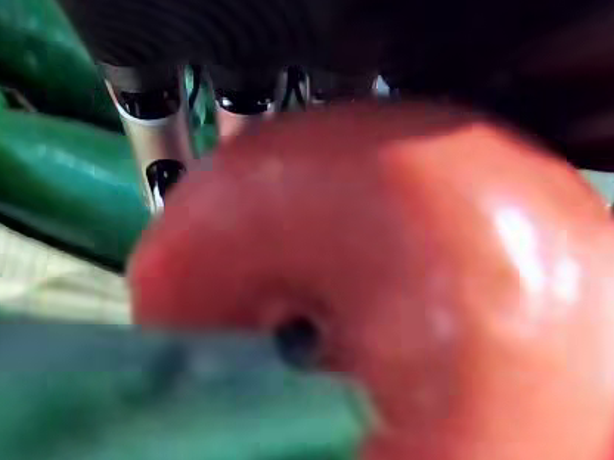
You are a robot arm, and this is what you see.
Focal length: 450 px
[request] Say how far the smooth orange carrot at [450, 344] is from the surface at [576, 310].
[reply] About 2.0 cm apart.
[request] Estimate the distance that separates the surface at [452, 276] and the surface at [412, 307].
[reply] Best guess: 0.9 cm.
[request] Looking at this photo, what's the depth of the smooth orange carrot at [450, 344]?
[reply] It's 7.1 cm away.
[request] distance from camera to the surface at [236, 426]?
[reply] I'd say 7.5 cm.
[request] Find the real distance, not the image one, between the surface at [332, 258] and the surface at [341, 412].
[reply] Roughly 2.3 cm in a straight line.
